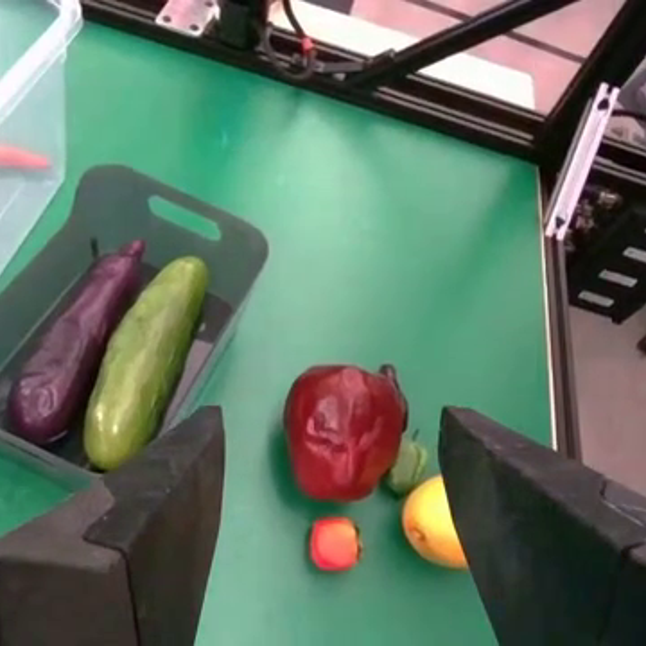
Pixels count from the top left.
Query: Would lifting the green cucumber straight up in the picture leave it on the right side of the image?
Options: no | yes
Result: no
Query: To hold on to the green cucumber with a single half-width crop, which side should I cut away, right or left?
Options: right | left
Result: right
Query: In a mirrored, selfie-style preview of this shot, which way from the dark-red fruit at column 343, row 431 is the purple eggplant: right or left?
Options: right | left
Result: right
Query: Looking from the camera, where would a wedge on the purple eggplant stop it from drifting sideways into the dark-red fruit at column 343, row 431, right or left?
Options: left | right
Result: right
